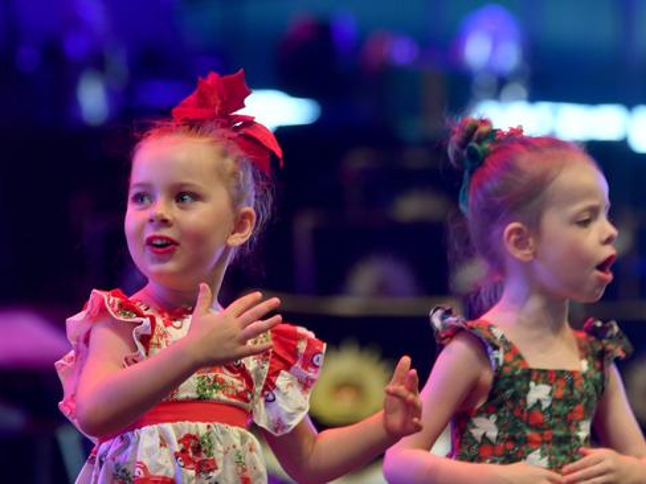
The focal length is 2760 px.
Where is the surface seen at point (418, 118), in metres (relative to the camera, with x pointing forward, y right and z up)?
(15.10, 0.52, 0.68)

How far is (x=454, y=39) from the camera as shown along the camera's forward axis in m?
18.4

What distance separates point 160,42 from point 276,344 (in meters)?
10.8

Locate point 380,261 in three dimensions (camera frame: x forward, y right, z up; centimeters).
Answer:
(1081, 23, -8)

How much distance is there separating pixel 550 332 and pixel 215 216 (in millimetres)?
949

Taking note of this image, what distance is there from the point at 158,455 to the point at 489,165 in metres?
1.25

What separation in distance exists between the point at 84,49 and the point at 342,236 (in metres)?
3.62

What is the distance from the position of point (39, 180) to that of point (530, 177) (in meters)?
7.46

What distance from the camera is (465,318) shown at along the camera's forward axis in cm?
574

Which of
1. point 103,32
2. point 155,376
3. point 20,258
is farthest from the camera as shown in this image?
point 103,32

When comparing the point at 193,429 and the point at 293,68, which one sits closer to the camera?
the point at 193,429

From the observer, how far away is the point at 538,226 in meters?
5.27

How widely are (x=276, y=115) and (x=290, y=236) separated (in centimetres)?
469

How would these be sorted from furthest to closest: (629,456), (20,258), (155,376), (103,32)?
(103,32) → (20,258) → (629,456) → (155,376)

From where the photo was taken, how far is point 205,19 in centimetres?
1814

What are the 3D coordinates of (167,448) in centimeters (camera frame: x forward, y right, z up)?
(444, -25, -33)

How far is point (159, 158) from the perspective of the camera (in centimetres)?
464

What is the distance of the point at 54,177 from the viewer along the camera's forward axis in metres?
12.6

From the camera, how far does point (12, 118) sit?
12.6 m

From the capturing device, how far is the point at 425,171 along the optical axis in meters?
13.2

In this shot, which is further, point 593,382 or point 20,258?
point 20,258

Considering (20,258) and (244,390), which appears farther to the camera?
(20,258)

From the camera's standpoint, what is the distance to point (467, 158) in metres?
5.48
